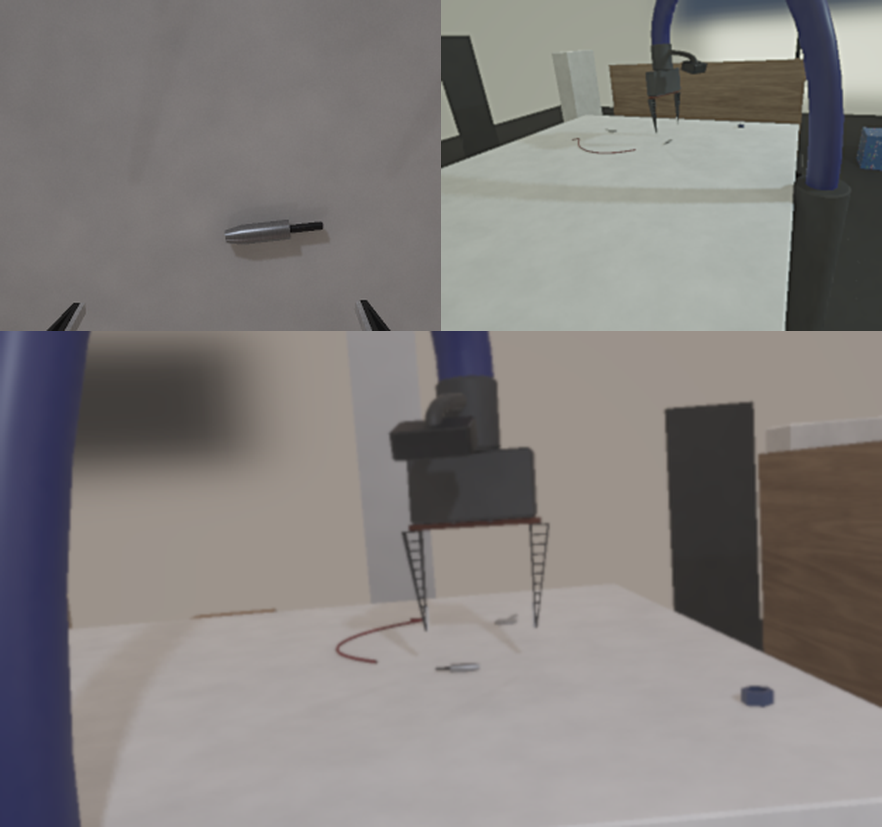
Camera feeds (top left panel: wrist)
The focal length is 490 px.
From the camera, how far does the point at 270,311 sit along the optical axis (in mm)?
216

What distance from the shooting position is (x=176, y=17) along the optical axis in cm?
18.6

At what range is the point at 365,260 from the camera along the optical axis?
20.8cm

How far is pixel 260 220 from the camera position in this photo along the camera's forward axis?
205mm

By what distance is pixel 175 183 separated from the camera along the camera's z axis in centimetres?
20.3
